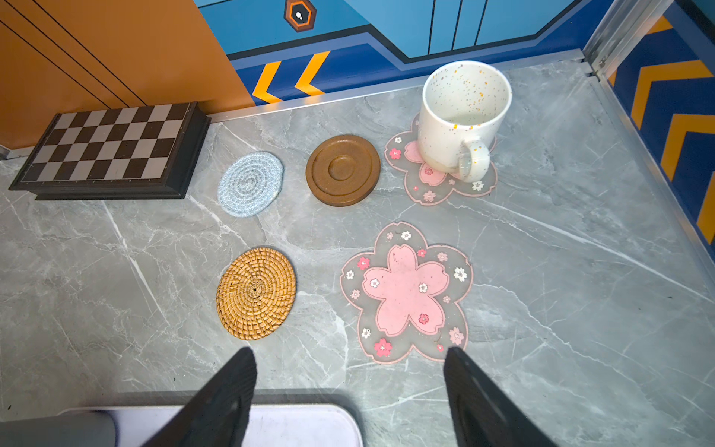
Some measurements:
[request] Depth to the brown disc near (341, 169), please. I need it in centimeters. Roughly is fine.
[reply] About 37 cm.
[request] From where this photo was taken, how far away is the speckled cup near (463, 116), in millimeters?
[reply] About 343 mm.
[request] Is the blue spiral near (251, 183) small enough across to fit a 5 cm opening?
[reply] No.
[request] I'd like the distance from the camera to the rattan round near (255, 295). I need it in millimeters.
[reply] About 320 mm.
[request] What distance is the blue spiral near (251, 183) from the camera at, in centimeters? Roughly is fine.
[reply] About 38 cm.
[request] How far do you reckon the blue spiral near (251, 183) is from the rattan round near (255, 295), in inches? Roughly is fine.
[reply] About 6 in.
